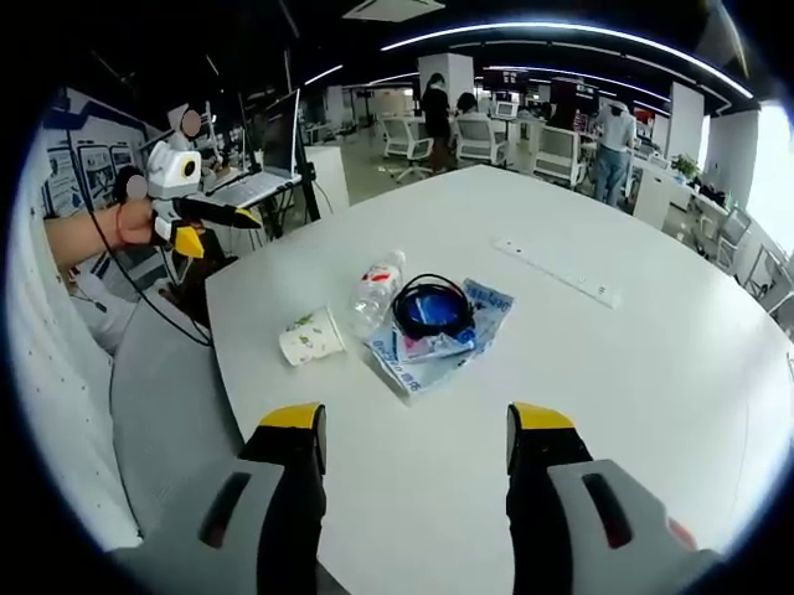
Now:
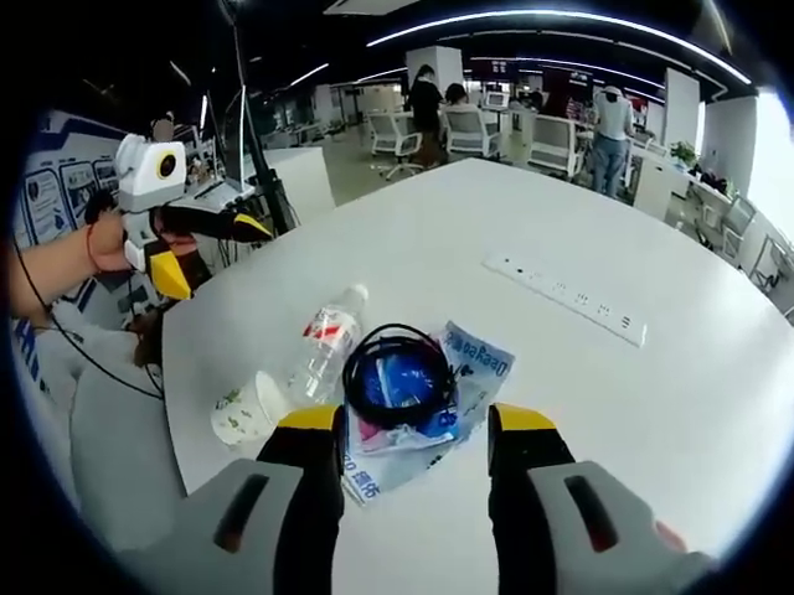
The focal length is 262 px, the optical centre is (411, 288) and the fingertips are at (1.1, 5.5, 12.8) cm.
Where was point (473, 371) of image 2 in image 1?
[485, 306]
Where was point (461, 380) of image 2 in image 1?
[477, 314]
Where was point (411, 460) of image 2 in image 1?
[443, 363]
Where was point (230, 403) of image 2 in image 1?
[301, 325]
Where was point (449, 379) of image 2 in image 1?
[469, 309]
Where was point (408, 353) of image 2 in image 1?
[439, 294]
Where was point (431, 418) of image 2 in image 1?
[457, 333]
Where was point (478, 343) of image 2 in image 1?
[488, 291]
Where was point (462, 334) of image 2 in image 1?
[476, 286]
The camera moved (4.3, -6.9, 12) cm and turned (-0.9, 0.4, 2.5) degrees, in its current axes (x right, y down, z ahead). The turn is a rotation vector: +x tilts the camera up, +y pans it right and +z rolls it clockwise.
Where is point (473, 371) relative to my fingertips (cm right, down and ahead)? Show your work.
Match in image 1: (485, 306)
Lens distortion: small
Corrected for the turn = (485, 306) rotated by (0.9, -0.4, -2.5) degrees = (484, 299)
Disparity in y = 299 - 371 = -72 px
Pixels from centre = 299 - 288 = 11 px
Depth = (focal length * move down - pixels from centre * move ahead) / disparity = (262 * (-6.9) - 11 * 12) / (-72) = (-1807.8 - 132) / (-72) = -1939.8 / (-72) = 26.9 cm
Right of the camera ~ 6.8 cm
Down from the camera ~ 9.0 cm
From the fingertips = (right, down, depth) - fingertips = (6.8, 9.0, 26.9) - (1.1, 5.5, 12.8) = (5.7, 3.5, 14.1) cm
Would the fingertips close on that exact spot? no
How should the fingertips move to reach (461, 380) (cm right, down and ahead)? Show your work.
Match in image 1: (477, 314)
Lens distortion: small
Corrected for the turn = (477, 314) rotated by (0.9, -0.4, -2.5) degrees = (476, 307)
Disparity in y = 307 - 380 = -73 px
Pixels from centre = 307 - 288 = 19 px
Depth = (focal length * move down - pixels from centre * move ahead) / disparity = (262 * (-6.9) - 19 * 12) / (-73) = (-1807.8 - 228) / (-73) = -2035.8 / (-73) = 27.9 cm
Right of the camera ~ 5.6 cm
Down from the camera ~ 10.4 cm
From the fingertips = (right, down, depth) - fingertips = (5.6, 10.4, 27.9) - (1.1, 5.5, 12.8) = (4.5, 4.9, 15.1) cm
Would the fingertips close on that exact spot? no
